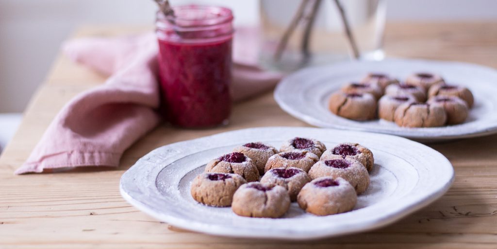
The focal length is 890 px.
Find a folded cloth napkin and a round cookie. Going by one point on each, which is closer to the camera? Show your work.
Folded cloth napkin: at (126, 100), depth ≈ 83.4 cm
Round cookie: at (327, 196), depth ≈ 62.3 cm
Comparison: 62.3 < 83.4
Closer: round cookie
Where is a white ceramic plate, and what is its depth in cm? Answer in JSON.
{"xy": [373, 209], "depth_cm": 61.7}
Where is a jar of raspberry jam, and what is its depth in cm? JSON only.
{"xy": [195, 64], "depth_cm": 81.3}
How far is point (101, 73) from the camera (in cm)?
103.5
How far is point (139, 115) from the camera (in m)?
0.830
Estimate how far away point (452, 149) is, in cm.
77.1
